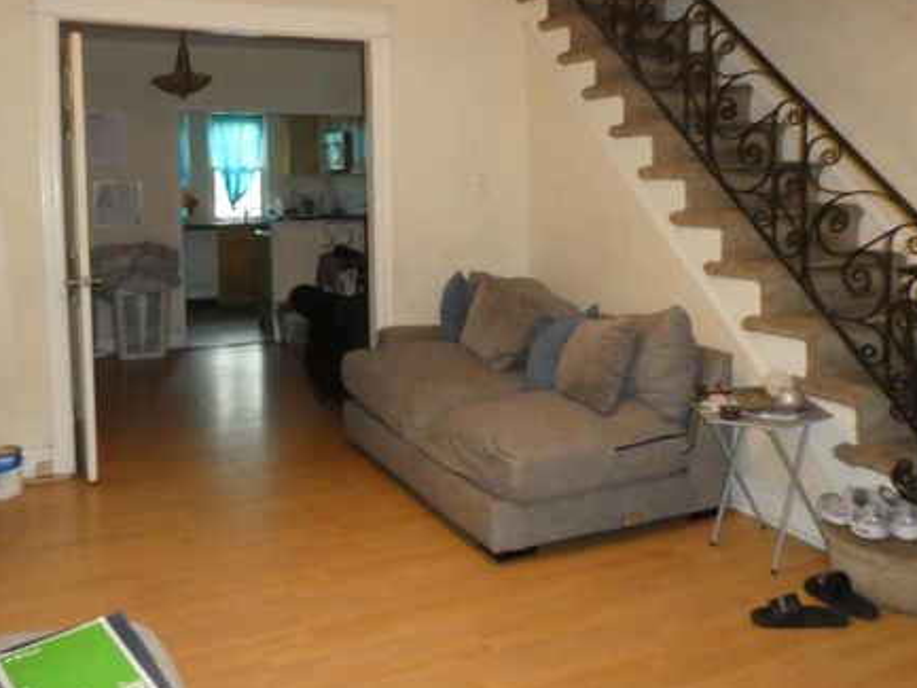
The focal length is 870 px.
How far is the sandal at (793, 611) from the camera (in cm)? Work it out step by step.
Edge pixels: (750, 614), (847, 615)
Real size ≈ 29.6 cm
Size in the image = √((847 − 750)² + (615 − 614)²) = 97 px
Distance = focal length × real size / size in the image = 870 × 29.6 / 97 = 265.5 cm
